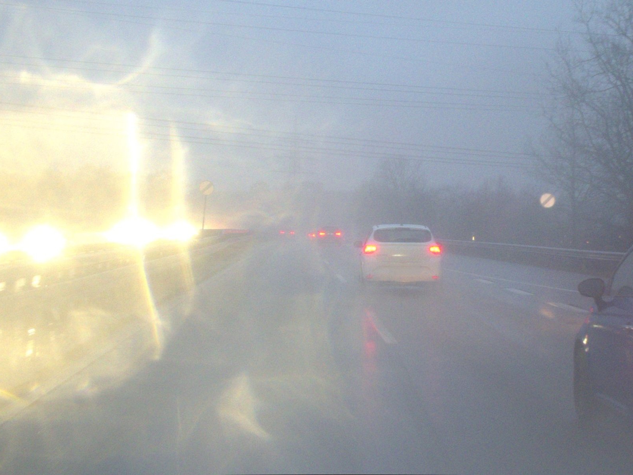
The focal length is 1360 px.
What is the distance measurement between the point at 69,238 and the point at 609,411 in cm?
3354

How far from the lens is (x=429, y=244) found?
27.2 metres

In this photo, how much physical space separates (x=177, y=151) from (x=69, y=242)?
15.0 meters

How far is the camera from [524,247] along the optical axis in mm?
54259

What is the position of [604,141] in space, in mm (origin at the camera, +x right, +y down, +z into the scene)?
(11410, -3763, 53524)

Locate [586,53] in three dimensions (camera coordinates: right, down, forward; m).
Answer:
(10.68, -7.21, 53.42)

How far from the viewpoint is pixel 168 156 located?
175 feet

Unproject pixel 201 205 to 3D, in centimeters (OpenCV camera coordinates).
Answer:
(-452, -126, 5350)

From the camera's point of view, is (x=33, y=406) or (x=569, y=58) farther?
(x=569, y=58)

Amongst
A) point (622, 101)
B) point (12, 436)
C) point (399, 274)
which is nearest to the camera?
point (12, 436)

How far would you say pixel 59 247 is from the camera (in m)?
38.9

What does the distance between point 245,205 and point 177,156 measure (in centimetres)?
329

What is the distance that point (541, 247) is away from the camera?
54.1 m

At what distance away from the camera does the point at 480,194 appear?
5442cm

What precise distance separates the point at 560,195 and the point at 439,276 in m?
27.9

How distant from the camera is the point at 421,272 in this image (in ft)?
89.1

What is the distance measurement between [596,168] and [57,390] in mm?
43737

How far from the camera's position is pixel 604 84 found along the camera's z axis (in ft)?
175

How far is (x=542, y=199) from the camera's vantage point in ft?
177

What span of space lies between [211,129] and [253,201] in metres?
3.25

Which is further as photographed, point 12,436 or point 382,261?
point 382,261

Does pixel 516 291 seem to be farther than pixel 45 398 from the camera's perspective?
Yes

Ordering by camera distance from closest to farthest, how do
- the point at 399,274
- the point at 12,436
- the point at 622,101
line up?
the point at 12,436, the point at 399,274, the point at 622,101
